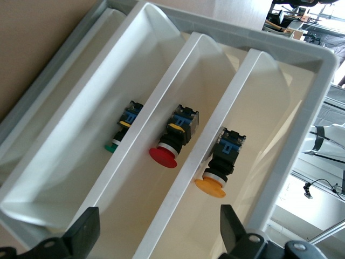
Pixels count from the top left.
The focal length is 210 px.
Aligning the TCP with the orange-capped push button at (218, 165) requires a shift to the right.
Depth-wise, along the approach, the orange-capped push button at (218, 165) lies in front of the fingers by 0.087 m.
